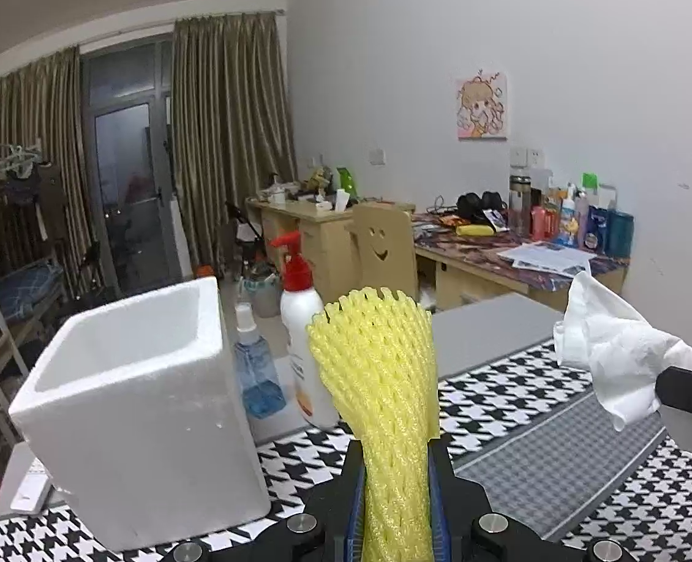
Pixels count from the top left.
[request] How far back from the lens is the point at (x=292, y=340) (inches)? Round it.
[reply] 14
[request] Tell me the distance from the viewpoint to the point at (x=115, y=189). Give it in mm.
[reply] 3224
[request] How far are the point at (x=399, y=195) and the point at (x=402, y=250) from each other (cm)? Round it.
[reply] 112
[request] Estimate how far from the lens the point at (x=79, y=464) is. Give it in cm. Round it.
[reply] 20
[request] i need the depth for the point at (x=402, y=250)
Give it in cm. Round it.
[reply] 118
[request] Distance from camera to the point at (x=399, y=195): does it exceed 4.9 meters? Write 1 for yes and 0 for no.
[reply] 0
